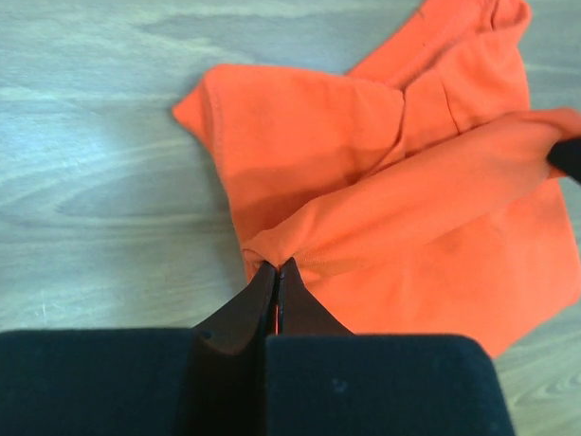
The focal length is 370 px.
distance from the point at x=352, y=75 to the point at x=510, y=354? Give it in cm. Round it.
25 cm
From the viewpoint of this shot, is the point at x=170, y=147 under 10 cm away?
No
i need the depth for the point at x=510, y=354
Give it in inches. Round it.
Around 12 in.
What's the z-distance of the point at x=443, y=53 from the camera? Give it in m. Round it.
Roughly 0.21 m from the viewpoint.
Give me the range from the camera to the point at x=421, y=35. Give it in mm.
Estimated at 204 mm.
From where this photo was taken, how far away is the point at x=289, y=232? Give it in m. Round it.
0.16 m or so.
